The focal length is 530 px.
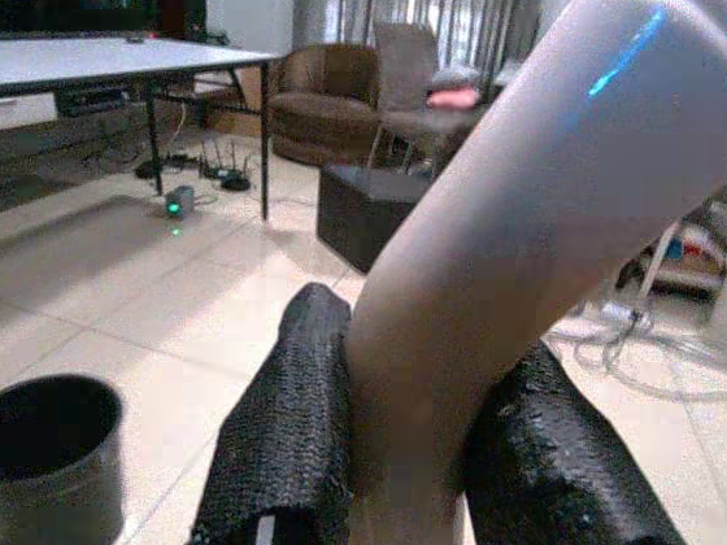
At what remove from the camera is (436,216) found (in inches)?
2.55

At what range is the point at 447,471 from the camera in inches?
2.91

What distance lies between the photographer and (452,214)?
6.3 cm

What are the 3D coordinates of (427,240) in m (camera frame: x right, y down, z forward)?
(0.008, -0.004, 0.065)

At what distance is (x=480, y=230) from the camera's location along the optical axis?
6.1 centimetres

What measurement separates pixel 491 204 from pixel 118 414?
34.76 inches

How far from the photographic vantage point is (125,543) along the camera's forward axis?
85.8 centimetres

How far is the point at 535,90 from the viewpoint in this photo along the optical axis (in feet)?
0.20

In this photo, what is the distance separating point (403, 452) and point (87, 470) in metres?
0.83

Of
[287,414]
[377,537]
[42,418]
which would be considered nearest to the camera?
[287,414]

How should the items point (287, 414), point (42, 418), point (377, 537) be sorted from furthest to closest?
1. point (42, 418)
2. point (377, 537)
3. point (287, 414)

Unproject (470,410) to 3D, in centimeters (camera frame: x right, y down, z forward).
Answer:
(1.4, 1.8, 6.8)

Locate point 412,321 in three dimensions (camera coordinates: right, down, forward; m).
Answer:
(0.006, 0.006, 0.065)

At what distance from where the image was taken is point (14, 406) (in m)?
0.83

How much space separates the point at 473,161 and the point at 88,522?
92.7cm

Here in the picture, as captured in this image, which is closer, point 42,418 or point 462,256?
point 462,256

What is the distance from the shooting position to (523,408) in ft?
0.21

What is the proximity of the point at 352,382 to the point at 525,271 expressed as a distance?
28 millimetres

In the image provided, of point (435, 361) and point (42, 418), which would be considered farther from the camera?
point (42, 418)

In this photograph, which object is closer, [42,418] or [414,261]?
[414,261]

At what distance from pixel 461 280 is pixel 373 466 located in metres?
0.03

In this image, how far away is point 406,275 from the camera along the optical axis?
66mm
